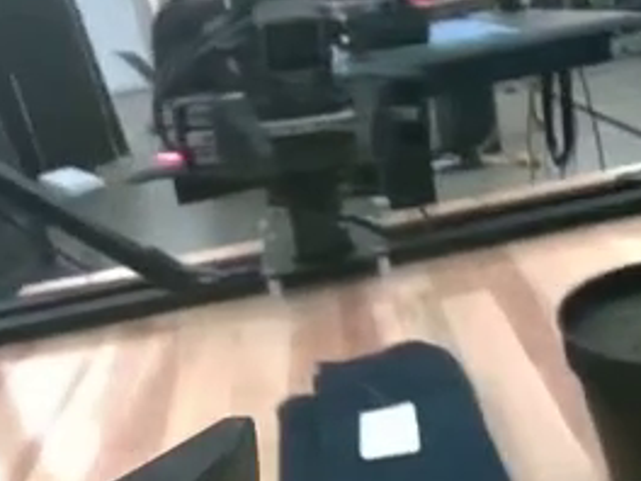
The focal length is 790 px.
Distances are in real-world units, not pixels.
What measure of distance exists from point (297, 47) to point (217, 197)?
22.57 inches

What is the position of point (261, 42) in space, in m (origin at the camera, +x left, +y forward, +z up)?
(0.040, 0.593, 0.142)

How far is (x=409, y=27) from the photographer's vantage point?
1.25 meters

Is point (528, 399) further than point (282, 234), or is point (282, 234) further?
point (282, 234)

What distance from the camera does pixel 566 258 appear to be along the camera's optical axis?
0.71m

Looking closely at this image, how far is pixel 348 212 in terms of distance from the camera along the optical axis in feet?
2.75

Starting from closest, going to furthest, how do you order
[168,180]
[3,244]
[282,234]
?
[282,234], [3,244], [168,180]

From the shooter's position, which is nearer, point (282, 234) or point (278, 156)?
point (278, 156)

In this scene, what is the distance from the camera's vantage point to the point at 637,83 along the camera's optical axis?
4.96m

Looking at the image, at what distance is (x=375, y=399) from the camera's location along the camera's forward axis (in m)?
0.51

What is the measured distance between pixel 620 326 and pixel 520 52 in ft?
2.86

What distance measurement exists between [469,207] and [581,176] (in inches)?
5.67

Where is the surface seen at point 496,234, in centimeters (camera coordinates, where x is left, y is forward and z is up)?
(-17.8, 78.3, 0.6)

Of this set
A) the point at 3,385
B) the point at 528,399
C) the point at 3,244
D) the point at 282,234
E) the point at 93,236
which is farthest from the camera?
the point at 3,244

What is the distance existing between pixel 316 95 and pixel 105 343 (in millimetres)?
320

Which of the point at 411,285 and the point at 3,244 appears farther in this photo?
the point at 3,244

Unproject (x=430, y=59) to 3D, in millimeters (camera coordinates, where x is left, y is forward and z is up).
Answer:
(-162, 1150, 259)

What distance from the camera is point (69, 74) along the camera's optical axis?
410.4cm

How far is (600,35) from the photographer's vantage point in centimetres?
121.1

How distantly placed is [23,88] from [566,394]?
388.5 cm

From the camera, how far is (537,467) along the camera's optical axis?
1.407 feet

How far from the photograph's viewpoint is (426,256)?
0.79 metres

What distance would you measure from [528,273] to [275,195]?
10.11 inches
